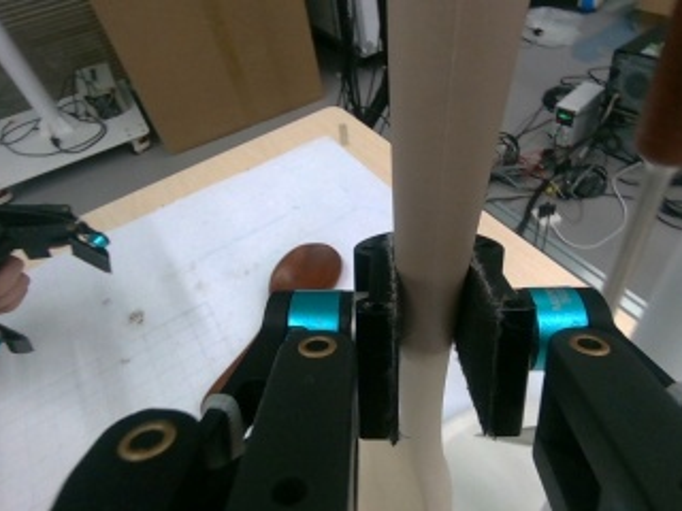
**Question:** Need the farther of the point at [24, 152] and the point at [655, 47] from the camera.
**Answer:** The point at [24, 152]

**Question:** Kindly provide the distance between the point at [587, 62] and the point at [197, 243].
**Answer:** Roughly 2.09 m

**Question:** Can you tell how far the point at [585, 365] is from the camera?
**Answer:** Roughly 0.06 m

**Question:** Is the point at [197, 243] or the point at [587, 62] the nearer one?
**Answer:** The point at [197, 243]

**Question:** Please tell me the depth of the point at [207, 43] as seen from the camera.
**Answer:** Roughly 1.78 m

**Question:** Estimate the camera's range to the point at [239, 52].
**Answer:** Roughly 1.84 m

**Question:** Find the distance between the point at [207, 43] and the point at [585, 365].
**Answer:** Roughly 1.97 m

